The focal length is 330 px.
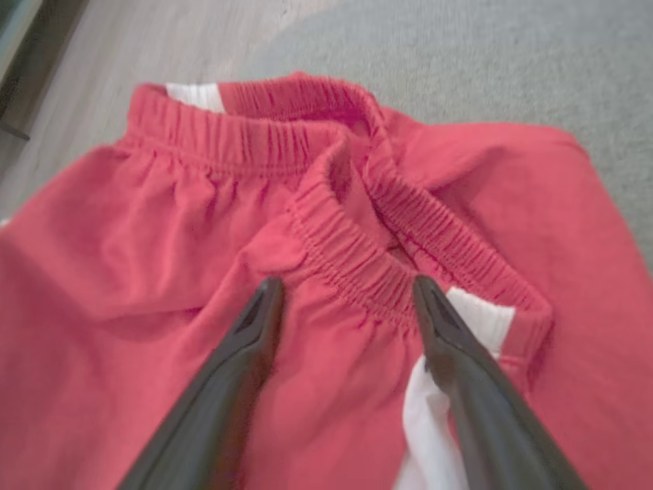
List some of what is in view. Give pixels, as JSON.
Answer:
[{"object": "garment", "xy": [116, 272]}]

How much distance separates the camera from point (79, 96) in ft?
4.34

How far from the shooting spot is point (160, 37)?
3.913ft

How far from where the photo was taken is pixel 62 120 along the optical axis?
4.326 ft

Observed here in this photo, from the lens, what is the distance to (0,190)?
4.523 ft

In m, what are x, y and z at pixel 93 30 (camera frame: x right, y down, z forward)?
(-1.014, -0.933, 1.490)

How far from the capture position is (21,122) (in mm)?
1504

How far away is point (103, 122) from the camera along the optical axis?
1.17 m

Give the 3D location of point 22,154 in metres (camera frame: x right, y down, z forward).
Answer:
(-1.239, -0.371, 1.391)

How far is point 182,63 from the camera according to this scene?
1.07m

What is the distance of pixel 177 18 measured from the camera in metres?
1.18

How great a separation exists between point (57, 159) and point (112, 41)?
1.729ft

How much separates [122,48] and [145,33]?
4.75 inches
